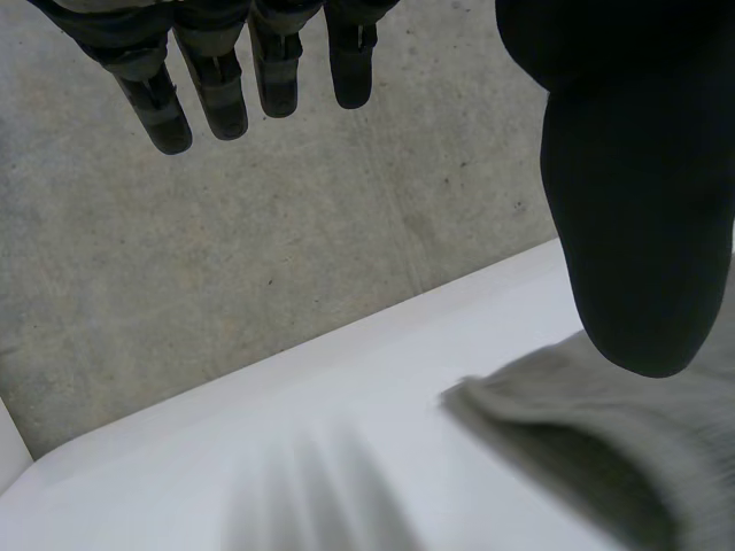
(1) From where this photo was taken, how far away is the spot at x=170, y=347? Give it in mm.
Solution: 609 millimetres
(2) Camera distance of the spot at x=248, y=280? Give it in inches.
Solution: 24.8 inches
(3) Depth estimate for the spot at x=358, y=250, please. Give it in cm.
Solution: 67.1 centimetres
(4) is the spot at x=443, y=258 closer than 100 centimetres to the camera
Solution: yes
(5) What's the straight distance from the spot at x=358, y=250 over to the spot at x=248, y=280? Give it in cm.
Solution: 16.5 centimetres
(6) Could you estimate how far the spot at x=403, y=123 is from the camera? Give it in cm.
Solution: 67.8 centimetres
